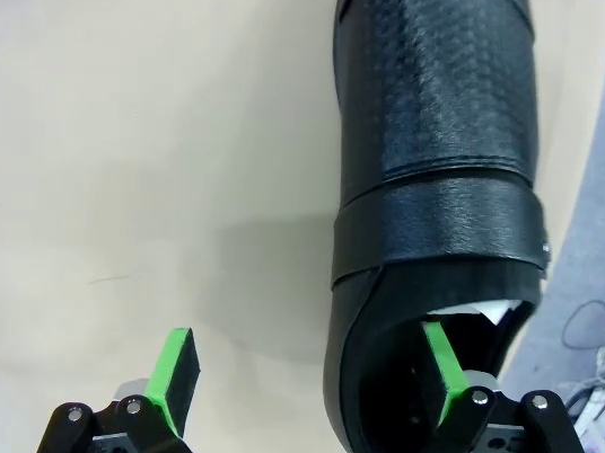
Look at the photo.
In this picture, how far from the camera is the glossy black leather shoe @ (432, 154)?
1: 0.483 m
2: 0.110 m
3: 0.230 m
2
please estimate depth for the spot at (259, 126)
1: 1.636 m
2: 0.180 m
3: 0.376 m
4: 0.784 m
2
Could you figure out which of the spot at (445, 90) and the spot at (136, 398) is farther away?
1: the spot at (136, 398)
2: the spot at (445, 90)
2
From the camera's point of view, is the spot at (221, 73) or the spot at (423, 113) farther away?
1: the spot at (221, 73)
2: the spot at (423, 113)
1
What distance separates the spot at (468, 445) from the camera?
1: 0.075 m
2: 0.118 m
1
